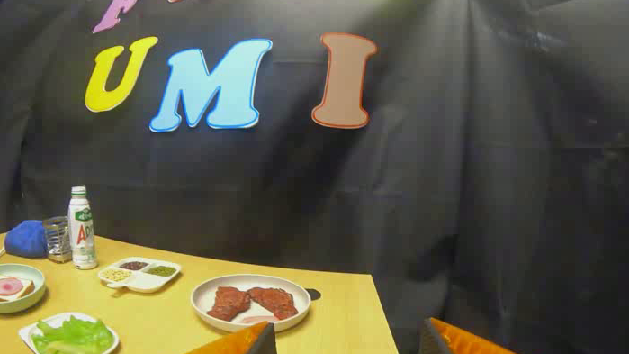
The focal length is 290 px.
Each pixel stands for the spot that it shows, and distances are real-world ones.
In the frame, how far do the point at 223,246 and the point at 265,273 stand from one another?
0.170 m

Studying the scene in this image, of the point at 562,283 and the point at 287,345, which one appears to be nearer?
the point at 287,345

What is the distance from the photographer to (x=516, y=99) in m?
0.569

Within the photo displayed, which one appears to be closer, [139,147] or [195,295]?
[195,295]

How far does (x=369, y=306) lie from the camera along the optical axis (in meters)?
0.491

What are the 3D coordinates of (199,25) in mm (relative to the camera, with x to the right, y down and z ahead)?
(-393, -577, 797)

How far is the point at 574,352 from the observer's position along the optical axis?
31.1 centimetres

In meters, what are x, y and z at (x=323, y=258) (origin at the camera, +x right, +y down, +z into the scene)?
(0.021, 0.242, 0.746)

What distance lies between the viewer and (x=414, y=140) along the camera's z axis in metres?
0.709

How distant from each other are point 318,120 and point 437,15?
53.6 cm

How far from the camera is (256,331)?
0.413 ft

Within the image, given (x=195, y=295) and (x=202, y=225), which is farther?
(x=202, y=225)

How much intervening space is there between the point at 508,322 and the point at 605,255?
28.4 cm

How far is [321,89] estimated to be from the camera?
29.29 inches

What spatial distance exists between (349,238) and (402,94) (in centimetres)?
45.6

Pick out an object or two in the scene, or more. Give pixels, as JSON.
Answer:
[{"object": "white rounded-square tray", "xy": [32, 337]}, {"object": "pink round slice", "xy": [8, 287]}]

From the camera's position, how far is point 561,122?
1.563 feet

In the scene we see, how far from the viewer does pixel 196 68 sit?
0.775 metres
